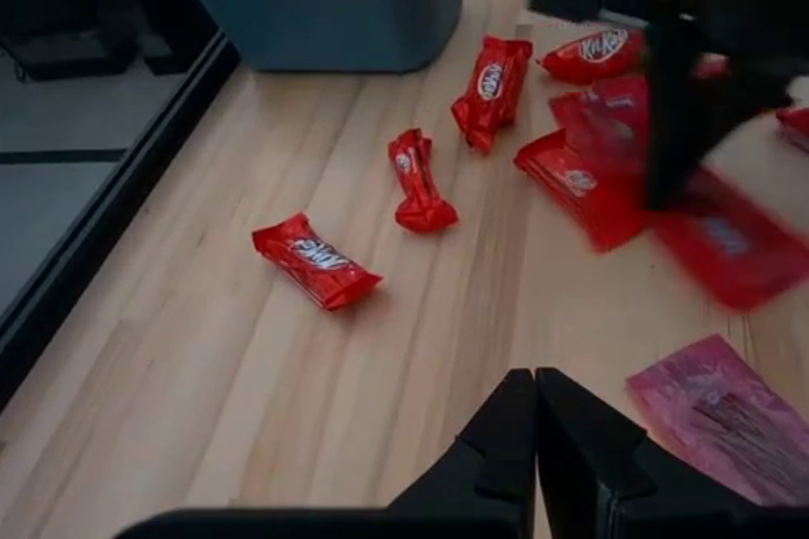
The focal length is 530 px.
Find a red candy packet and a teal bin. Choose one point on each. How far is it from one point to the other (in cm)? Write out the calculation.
Red candy packet: at (731, 426), depth ≈ 22.0 cm
Teal bin: at (294, 35), depth ≈ 40.4 cm
Difference across the image ≈ 35.4 cm
Depth difference = 40.4 − 22.0 = 18.4 cm
Straight-line distance = √(difference across the image² + depth difference²) = √(35.4² + 18.4²) = 39.9 cm
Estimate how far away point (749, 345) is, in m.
0.243
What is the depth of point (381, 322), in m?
0.283
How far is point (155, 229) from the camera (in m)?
0.357
